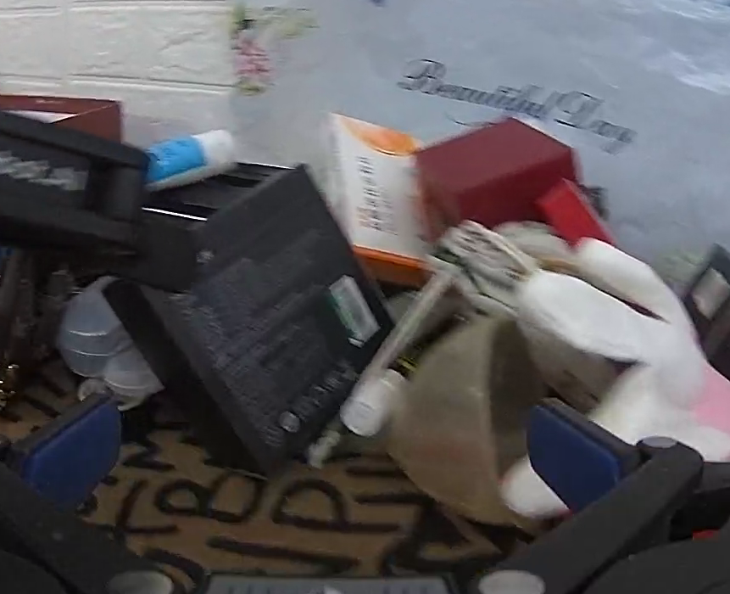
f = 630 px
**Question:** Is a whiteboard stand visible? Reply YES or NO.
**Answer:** NO

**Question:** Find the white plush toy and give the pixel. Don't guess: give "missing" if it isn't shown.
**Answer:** (641, 345)

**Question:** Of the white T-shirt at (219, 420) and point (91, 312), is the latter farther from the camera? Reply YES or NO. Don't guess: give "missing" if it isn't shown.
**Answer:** missing

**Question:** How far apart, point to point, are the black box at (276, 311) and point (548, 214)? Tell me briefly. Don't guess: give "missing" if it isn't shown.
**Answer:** The vector from the black box at (276, 311) to point (548, 214) has a length of 13.1 centimeters.

